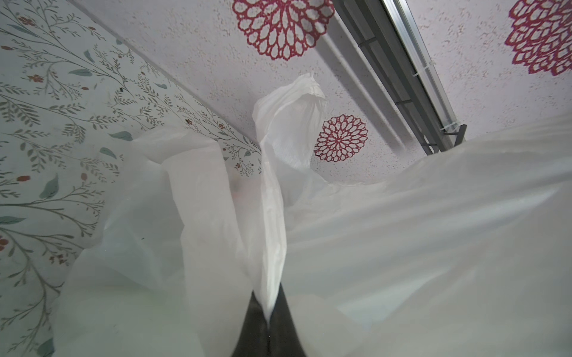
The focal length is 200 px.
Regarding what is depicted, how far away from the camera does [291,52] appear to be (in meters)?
0.463

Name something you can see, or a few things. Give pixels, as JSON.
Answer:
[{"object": "bag", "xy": [402, 231]}]

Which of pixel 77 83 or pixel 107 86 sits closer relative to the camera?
pixel 77 83

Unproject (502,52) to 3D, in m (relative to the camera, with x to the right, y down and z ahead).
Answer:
(0.513, -0.257, 0.438)

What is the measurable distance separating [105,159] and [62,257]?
0.428 ft

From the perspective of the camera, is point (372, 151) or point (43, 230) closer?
point (43, 230)

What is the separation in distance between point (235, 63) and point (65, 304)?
0.485m

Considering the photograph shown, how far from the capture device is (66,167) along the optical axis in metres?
0.252

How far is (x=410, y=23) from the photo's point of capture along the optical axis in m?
0.382

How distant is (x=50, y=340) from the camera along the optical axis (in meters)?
0.183

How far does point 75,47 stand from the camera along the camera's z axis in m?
0.337

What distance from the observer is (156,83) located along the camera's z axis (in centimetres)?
42.7

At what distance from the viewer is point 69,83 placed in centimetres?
30.3

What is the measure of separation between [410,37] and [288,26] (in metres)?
0.251

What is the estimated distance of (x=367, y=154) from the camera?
66.9 centimetres

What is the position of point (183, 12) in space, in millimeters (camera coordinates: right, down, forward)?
(-179, -320, 411)

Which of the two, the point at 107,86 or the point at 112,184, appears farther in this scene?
the point at 107,86

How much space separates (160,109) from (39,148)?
0.197 m
